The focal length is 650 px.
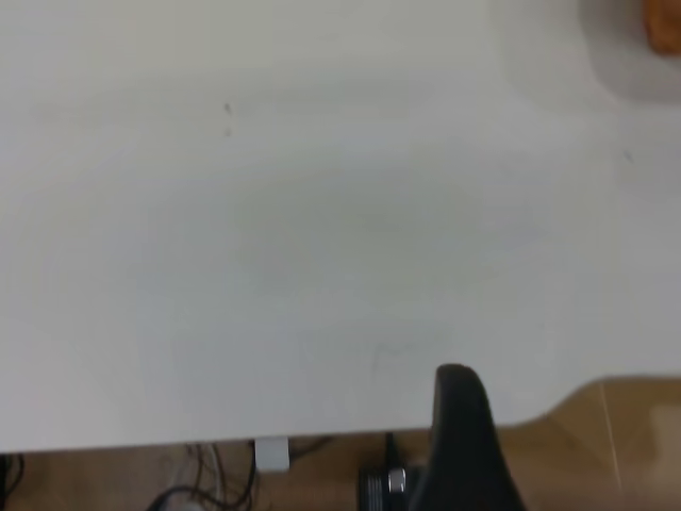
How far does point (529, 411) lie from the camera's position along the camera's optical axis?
0.408 m

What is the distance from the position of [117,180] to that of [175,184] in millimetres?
42

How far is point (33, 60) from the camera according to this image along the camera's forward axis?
0.501 meters

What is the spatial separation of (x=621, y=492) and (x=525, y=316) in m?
1.066

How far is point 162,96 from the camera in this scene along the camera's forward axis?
1.597 feet

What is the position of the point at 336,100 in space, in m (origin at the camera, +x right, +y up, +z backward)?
(-0.008, 0.119, -0.478)

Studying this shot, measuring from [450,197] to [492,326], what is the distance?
0.308 ft

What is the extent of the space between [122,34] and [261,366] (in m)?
0.280

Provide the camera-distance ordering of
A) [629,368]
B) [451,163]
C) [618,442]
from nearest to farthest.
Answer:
1. [629,368]
2. [451,163]
3. [618,442]

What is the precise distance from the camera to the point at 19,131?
1.590 feet

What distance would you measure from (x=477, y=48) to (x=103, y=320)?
0.329 metres

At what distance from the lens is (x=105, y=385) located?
42.8cm

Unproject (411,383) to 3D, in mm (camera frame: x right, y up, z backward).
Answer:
(41, -77, -417)

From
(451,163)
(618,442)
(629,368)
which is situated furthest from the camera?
(618,442)

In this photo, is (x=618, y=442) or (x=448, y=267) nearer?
(x=448, y=267)

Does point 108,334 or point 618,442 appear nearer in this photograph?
point 108,334

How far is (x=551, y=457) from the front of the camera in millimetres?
1329

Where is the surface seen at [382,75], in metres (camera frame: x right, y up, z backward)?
(0.026, 0.139, -0.482)

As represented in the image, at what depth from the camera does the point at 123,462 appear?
1315mm

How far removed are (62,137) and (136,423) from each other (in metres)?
0.217

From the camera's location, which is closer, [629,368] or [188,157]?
[629,368]

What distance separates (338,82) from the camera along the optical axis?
0.483 meters

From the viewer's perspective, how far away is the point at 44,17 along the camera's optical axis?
1.677 ft
